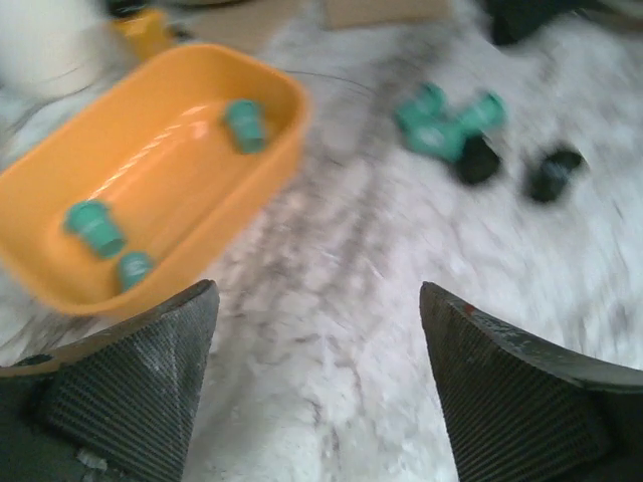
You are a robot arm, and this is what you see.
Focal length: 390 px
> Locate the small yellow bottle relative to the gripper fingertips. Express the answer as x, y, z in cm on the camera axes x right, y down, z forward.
(-15.2, -21.1, 19.5)
